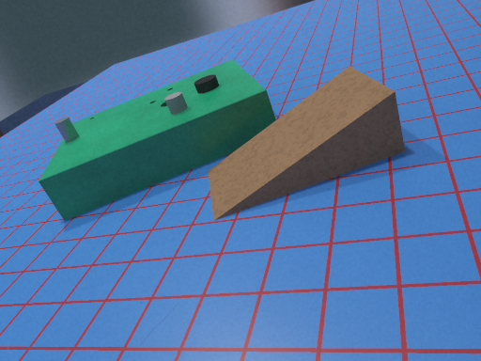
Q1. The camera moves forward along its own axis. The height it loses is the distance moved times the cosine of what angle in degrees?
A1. 63

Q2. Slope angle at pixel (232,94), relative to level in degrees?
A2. 0

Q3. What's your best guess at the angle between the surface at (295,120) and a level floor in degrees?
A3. 18

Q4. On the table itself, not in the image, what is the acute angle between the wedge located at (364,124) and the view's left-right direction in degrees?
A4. 7

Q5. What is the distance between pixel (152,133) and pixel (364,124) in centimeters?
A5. 17.0

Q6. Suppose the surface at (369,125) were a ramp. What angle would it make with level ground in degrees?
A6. 90

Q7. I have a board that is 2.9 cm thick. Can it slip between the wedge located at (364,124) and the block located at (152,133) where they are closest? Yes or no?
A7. No

